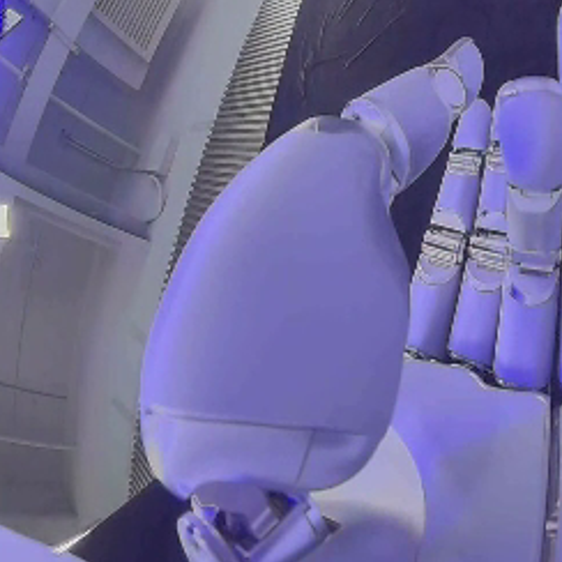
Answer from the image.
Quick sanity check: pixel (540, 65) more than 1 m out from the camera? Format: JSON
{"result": false}
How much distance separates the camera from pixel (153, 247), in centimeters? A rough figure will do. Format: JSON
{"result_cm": 203}
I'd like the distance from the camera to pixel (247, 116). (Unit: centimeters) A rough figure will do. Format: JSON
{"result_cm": 151}
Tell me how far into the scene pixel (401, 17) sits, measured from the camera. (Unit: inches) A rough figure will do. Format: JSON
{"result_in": 33}
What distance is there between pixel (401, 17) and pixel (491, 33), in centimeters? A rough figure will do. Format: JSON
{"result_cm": 35}
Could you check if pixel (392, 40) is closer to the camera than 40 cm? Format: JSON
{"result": false}
